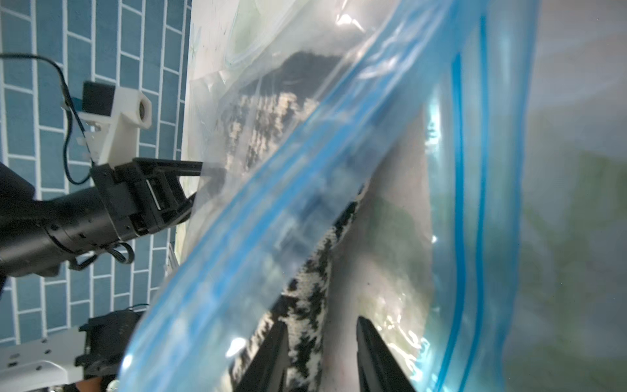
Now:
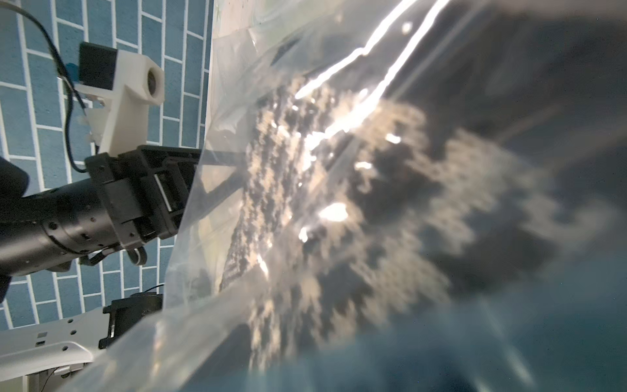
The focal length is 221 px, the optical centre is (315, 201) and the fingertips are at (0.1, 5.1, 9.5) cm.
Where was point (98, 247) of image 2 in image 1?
[92, 246]
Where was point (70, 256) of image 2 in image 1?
[66, 257]
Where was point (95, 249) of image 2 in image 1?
[89, 249]
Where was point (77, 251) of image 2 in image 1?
[73, 250]
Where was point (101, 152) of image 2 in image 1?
[102, 164]
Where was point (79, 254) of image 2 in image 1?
[74, 254]
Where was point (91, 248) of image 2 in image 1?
[86, 247]
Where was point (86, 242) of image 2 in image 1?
[83, 241]
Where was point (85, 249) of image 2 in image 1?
[80, 249]
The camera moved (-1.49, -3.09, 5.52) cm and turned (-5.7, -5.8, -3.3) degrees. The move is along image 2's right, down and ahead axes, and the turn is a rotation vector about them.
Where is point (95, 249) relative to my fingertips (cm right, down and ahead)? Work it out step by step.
In image 1: (89, 249)
Lens distortion: small
Corrected for the turn = (89, 249) rotated by (5.7, 5.8, 3.3) degrees = (132, 212)
Disparity in x = 132 - 95 = 37 px
Pixels from centre = 132 - 315 = -183 px
Depth = (focal length * move right - pixels from centre * move ahead) / disparity = (221 * (-1.49) - (-183) * 5.52) / 37 = (-329.29 - (-1010.16)) / 37 = 680.87 / 37 = 18.4 cm
Right of the camera ≈ -18.4 cm
Down from the camera ≈ 3.7 cm
Offset = (right, down, depth) - fingertips = (-18.4, 3.7, 18.4) - (0.1, 5.1, 9.5) = (-18.5, -1.4, 8.9) cm
Would closing now pinch that exact spot? no
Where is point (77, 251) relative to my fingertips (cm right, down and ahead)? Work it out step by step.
In image 1: (73, 250)
Lens distortion: small
Corrected for the turn = (73, 250) rotated by (5.7, 5.8, 3.3) degrees = (119, 212)
Disparity in x = 119 - 77 = 42 px
Pixels from centre = 119 - 315 = -196 px
Depth = (focal length * move right - pixels from centre * move ahead) / disparity = (221 * (-1.49) - (-196) * 5.52) / 42 = (-329.29 - (-1081.92)) / 42 = 752.63 / 42 = 17.9 cm
Right of the camera ≈ -19.4 cm
Down from the camera ≈ 3.7 cm
Offset = (right, down, depth) - fingertips = (-19.4, 3.7, 17.9) - (0.1, 5.1, 9.5) = (-19.5, -1.4, 8.4) cm
Would closing now pinch that exact spot? no
